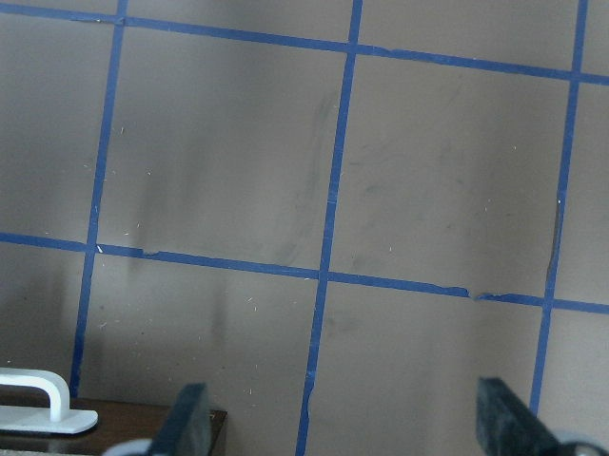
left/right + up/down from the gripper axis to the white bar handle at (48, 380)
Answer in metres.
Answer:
Go 0.208 metres left and 0.074 metres down.
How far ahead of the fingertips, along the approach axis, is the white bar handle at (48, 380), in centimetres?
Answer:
16.2 centimetres forward.
